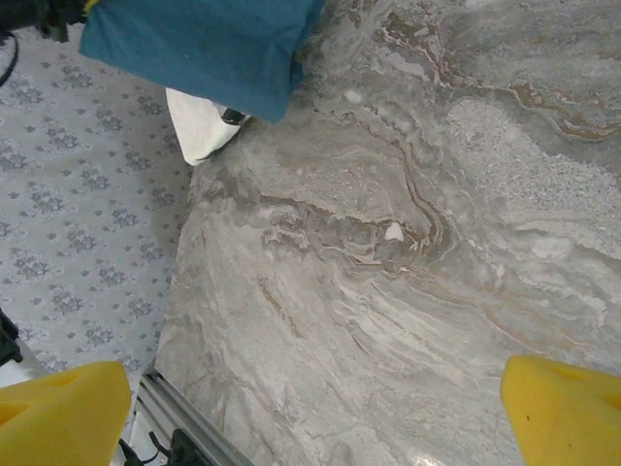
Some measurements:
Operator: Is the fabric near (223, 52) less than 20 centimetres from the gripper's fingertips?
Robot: no
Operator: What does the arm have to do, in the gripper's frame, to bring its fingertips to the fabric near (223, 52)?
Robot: 9.6 centimetres left, then 7.5 centimetres up, then 38.9 centimetres forward
